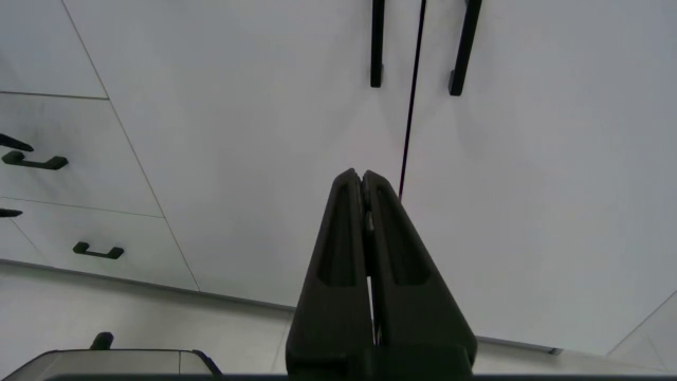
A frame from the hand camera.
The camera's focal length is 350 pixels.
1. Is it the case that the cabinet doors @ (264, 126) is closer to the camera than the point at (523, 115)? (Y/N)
N.
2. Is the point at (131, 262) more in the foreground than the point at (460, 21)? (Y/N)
N.
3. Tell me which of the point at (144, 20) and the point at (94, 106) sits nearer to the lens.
The point at (144, 20).
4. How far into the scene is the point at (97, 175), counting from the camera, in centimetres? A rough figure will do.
Around 55 cm.
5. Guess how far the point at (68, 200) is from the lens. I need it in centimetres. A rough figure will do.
Around 61 cm.
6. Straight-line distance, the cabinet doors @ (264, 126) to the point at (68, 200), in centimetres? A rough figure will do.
Around 44 cm.
